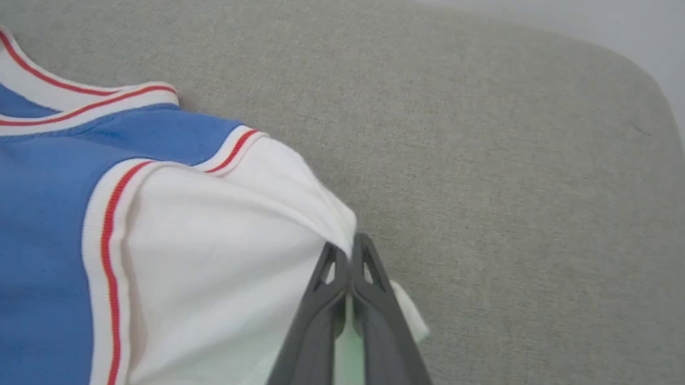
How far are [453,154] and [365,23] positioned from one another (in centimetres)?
14.4

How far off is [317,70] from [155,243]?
6.67 inches

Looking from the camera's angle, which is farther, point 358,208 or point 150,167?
point 358,208

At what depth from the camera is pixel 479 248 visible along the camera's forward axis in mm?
193

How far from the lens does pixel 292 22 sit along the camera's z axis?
10.53 inches

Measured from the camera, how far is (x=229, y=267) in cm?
13.1

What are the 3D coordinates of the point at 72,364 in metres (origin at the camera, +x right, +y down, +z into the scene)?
(-0.125, 0.080, 0.141)

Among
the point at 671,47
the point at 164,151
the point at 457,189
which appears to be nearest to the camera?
the point at 164,151

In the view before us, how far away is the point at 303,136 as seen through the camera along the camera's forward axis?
21.6 centimetres

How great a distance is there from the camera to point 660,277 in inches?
7.83

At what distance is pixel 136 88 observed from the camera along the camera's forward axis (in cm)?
20.8

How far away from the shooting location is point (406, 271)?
0.183m

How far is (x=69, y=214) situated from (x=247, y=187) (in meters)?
0.075

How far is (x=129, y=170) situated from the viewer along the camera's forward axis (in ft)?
0.436

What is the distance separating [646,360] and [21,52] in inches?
18.54

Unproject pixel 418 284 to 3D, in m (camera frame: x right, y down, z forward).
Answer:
(0.044, 0.054, 0.181)

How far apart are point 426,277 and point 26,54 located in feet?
1.062

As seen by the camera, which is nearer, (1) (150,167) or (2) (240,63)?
(1) (150,167)

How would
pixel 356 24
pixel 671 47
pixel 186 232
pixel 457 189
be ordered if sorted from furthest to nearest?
pixel 671 47
pixel 356 24
pixel 457 189
pixel 186 232

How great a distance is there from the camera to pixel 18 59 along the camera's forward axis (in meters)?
0.224

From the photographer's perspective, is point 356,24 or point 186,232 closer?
point 186,232

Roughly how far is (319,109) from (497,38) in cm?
18.9

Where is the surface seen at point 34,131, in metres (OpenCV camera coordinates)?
(-0.191, -0.038, 0.193)
